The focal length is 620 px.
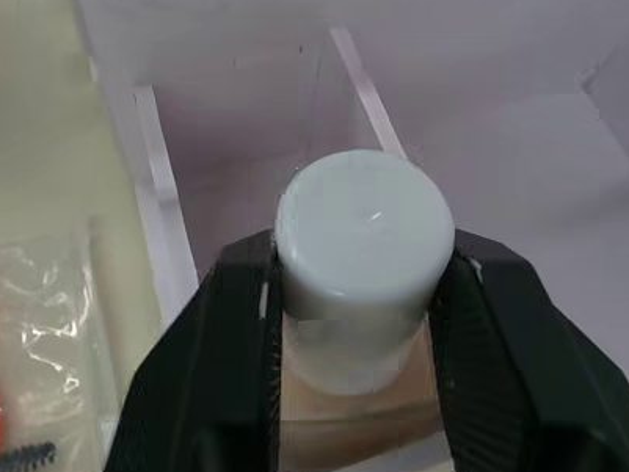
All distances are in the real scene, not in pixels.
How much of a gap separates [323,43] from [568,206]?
10.8cm

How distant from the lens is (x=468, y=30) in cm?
19.3

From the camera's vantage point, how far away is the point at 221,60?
0.167 meters

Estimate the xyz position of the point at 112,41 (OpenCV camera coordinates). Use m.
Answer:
(-0.050, -0.048, 0.150)

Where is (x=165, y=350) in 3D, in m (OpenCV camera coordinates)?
(-0.017, 0.013, 0.071)

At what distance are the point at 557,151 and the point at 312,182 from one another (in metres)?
0.168

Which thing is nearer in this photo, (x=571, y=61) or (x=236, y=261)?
(x=236, y=261)

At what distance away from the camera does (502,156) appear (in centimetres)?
23.0

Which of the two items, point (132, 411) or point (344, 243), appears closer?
point (132, 411)

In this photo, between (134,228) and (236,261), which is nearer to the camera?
(236,261)

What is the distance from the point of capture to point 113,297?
200mm

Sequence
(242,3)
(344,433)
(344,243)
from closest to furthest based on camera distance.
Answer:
(344,243), (344,433), (242,3)

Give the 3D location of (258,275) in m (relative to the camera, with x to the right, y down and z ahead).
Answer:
(-0.007, 0.005, 0.080)

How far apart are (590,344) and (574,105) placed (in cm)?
19.7

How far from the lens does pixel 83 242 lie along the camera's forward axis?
206mm

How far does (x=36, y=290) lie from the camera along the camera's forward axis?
0.198 metres

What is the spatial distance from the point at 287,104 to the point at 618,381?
14.7cm

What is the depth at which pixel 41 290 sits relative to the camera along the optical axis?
198 mm

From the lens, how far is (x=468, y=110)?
23.6 cm

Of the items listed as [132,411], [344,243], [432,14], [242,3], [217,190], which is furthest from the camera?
[217,190]

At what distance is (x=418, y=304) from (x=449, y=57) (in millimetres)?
137

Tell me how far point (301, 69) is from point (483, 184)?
8.4 cm

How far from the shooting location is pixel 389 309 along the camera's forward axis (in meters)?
0.086
